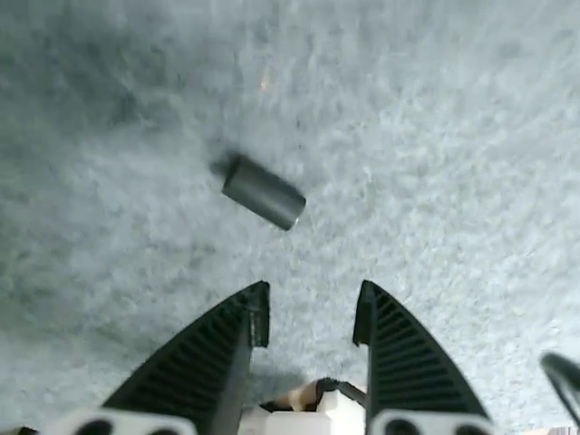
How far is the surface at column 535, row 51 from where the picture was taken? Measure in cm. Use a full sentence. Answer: From the viewpoint of this photo, the surface at column 535, row 51 is 15.3 cm away.
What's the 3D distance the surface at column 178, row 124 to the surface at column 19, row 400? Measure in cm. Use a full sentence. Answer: The straight-line distance between the surface at column 178, row 124 and the surface at column 19, row 400 is 24.0 cm.
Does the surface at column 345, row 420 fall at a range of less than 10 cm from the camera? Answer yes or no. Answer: no
